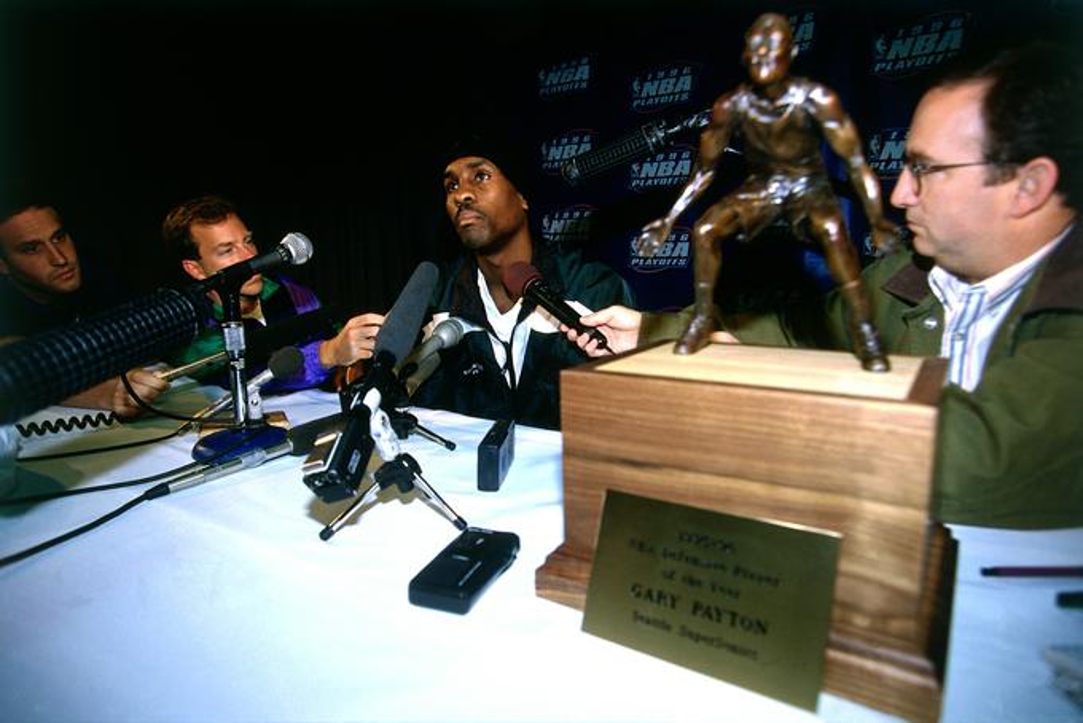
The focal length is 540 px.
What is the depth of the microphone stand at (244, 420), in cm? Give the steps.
Edges: (218, 288), (267, 450)
True size across the view ≈ 32.4 cm
Size in pixels = √((267 − 218)² + (450 − 288)²) = 169 px
Depth = focal length × true size / size in pixels = 540 × 32.4 / 169 = 103.5 cm
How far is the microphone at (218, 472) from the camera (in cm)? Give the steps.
Edges: (143, 495), (294, 446)
True size across the view ≈ 28.2 cm
Size in pixels = √((294 − 143)² + (495 − 446)²) = 159 px
Depth = focal length × true size / size in pixels = 540 × 28.2 / 159 = 95.8 cm
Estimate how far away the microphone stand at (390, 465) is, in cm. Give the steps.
Edges: (370, 389), (465, 530)
True size across the view ≈ 22.9 cm
Size in pixels = √((465 − 370)² + (530 − 389)²) = 170 px
Depth = focal length × true size / size in pixels = 540 × 22.9 / 170 = 72.7 cm
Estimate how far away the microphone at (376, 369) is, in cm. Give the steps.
Edges: (437, 265), (325, 502)
True size across the view ≈ 34.7 cm
Size in pixels = √((437 − 325)² + (502 − 265)²) = 262 px
Depth = focal length × true size / size in pixels = 540 × 34.7 / 262 = 71.5 cm
